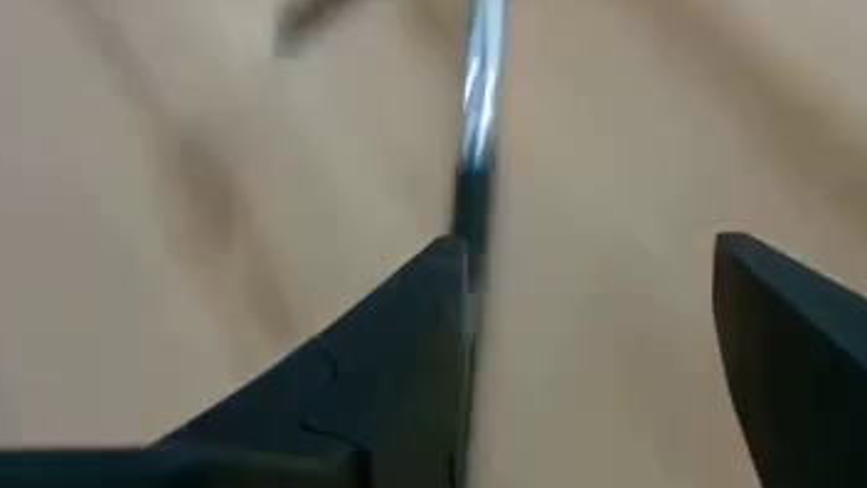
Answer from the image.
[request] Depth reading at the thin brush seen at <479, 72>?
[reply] It's 18.1 cm away.
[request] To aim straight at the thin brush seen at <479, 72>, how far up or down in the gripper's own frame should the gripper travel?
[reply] Go 0.6 cm up.
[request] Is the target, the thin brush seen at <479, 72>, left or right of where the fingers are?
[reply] Left!
